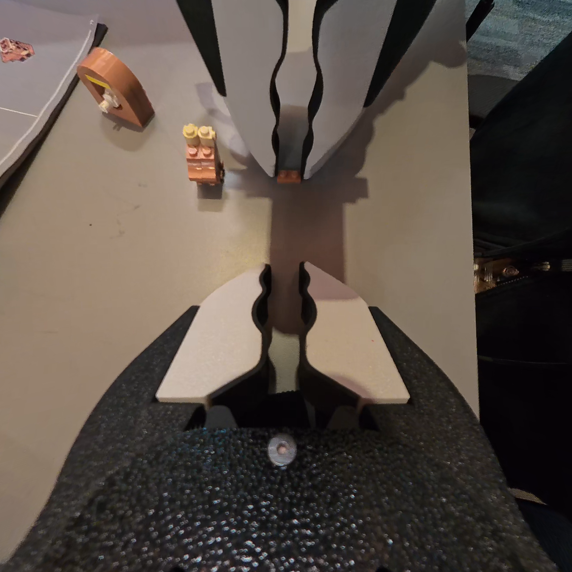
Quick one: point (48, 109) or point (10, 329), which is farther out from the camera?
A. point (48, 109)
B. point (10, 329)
A
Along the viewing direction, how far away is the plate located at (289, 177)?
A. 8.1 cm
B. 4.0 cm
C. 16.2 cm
C
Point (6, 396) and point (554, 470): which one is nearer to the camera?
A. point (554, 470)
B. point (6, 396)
B
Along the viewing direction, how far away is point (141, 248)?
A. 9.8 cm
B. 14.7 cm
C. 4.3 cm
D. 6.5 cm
B
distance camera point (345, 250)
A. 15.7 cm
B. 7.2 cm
A
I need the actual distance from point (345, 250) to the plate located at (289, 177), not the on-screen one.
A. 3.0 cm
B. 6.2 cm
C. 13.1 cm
B
